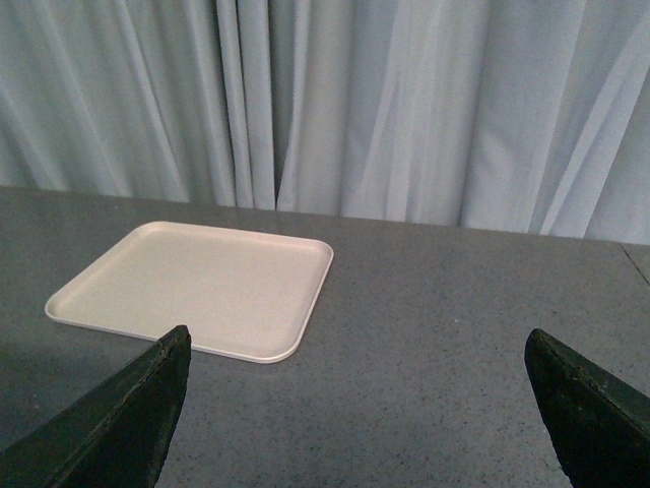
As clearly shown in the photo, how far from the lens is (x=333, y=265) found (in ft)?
1.817

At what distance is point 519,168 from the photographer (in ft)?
1.813

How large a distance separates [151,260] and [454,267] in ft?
1.375

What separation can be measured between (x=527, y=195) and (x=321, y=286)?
324 millimetres

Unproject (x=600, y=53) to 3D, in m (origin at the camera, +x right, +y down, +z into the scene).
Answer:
(0.310, -0.220, 0.451)

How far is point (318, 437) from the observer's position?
1.115 feet

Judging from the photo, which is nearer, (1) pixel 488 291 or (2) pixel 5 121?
(1) pixel 488 291

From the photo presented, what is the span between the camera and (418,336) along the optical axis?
0.439m

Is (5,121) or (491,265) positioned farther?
(5,121)

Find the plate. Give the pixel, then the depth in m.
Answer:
(202, 285), 0.518 m

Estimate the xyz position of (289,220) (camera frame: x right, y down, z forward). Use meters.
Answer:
(-0.059, -0.047, 0.669)

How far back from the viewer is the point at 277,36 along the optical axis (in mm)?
548

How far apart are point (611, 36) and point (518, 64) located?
93 mm

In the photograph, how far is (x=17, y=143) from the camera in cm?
74.4

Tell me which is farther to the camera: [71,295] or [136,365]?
[71,295]

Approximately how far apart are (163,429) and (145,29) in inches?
25.42

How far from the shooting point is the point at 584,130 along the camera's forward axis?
0.496m

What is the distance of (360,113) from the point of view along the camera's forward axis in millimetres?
566
